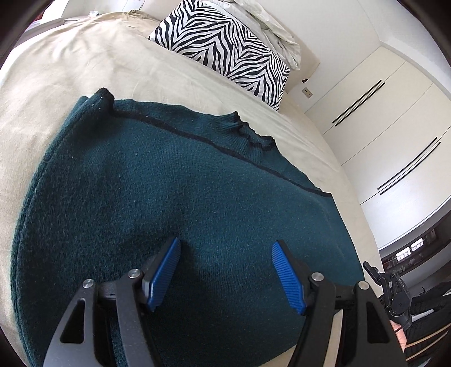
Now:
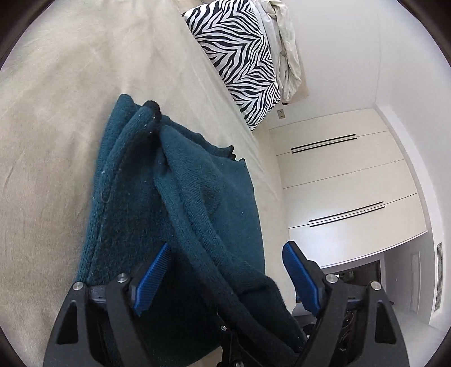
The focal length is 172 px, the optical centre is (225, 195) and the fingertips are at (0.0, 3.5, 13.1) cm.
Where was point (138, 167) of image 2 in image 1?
[96, 142]
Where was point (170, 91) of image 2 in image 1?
[140, 85]
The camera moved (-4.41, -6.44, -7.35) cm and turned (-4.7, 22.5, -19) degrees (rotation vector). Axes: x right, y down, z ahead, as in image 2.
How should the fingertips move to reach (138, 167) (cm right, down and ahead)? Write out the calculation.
In image 1: (96, 142)
Lens distortion: too large to triangulate
Depth by eye ~ 12.1 cm
Right of the camera ~ -6.8 cm
Down from the camera ~ -2.1 cm
From the fingertips = (right, down, depth) - fingertips = (-6.8, -2.1, 12.1) - (0.0, 3.5, 13.1) = (-6.8, -5.6, -1.0) cm
Between the fingers? no
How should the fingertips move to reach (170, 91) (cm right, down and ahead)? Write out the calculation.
In image 1: (140, 85)
Lens distortion: too large to triangulate
Depth by eye ~ 19.3 cm
Right of the camera ~ -7.4 cm
Down from the camera ~ -14.0 cm
From the fingertips = (right, down, depth) - fingertips = (-7.4, -14.0, 19.3) - (0.0, 3.5, 13.1) = (-7.4, -17.5, 6.2) cm
Between the fingers? no
